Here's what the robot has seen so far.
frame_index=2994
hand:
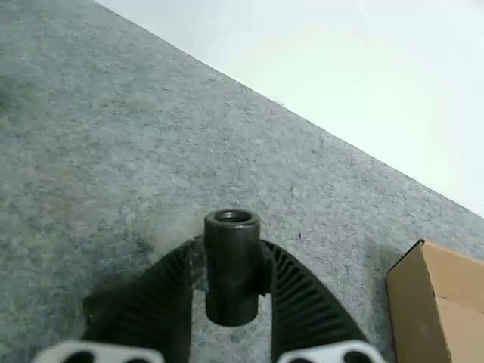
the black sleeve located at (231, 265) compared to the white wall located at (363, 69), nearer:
black sleeve
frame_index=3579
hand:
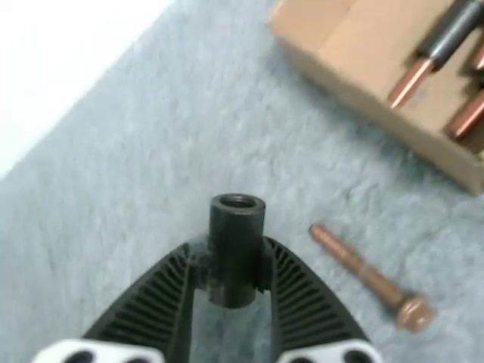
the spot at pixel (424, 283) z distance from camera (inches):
6.4
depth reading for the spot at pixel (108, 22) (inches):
14.7
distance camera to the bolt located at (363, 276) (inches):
7.1
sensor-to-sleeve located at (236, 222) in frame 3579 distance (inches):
4.5
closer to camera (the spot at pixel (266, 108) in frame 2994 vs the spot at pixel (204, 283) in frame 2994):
spot at pixel (204, 283) in frame 2994
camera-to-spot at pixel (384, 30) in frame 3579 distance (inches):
8.4
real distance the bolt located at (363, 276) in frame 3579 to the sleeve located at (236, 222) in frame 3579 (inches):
3.9
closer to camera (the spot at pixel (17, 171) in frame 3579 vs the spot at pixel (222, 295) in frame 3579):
spot at pixel (222, 295) in frame 3579
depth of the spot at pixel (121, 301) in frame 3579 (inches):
3.5
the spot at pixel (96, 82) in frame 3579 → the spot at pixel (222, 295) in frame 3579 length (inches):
15.2
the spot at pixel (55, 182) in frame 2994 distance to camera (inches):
10.0
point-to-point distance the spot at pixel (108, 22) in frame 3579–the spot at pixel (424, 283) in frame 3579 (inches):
15.3
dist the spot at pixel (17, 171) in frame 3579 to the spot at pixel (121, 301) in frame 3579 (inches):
19.4
